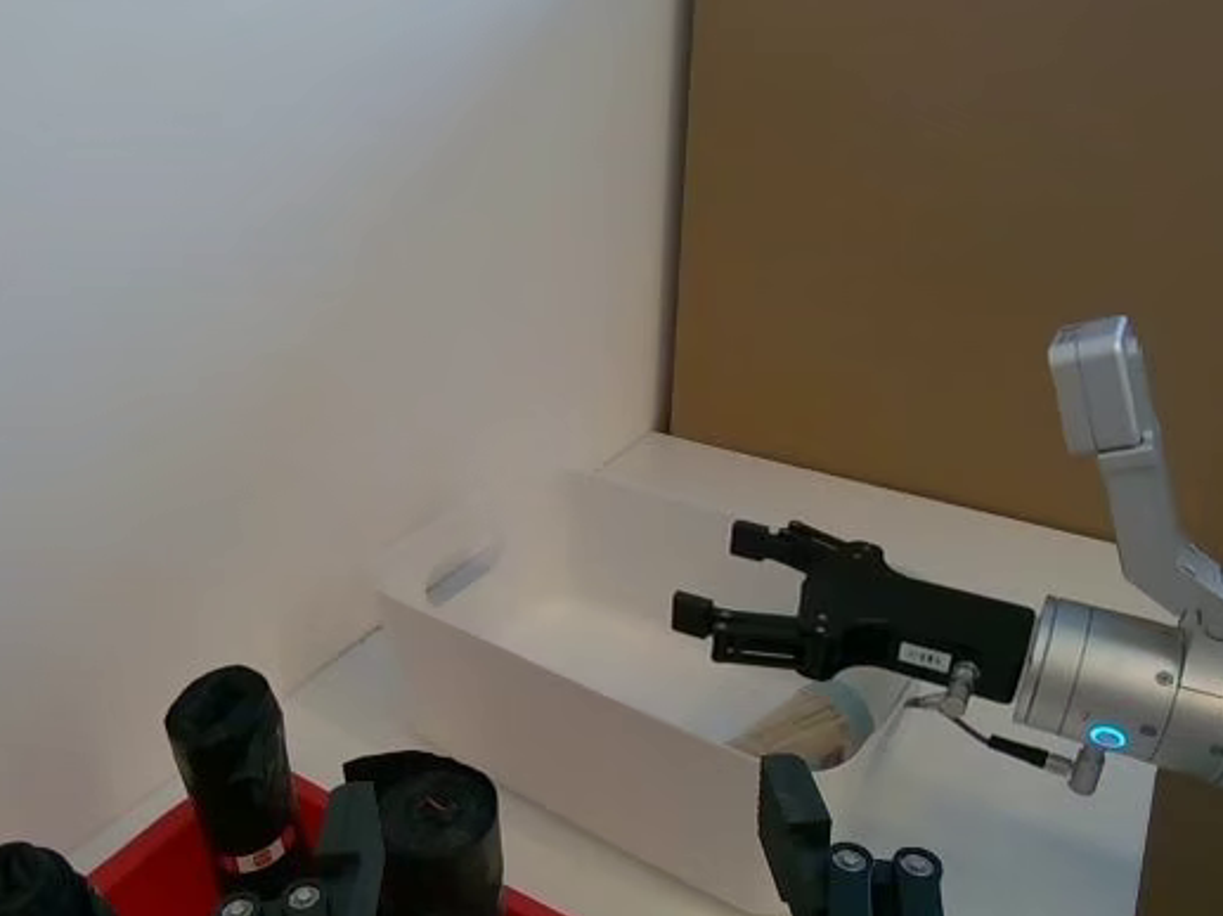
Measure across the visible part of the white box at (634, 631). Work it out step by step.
True size ≈ 21.3 cm
Edge pixels: (547, 806), (696, 507)
Size in pixels = √((696 − 547)² + (806 − 507)²) = 334 px
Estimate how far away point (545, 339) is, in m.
0.798
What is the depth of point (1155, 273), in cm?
70.2
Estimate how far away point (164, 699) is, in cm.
54.7
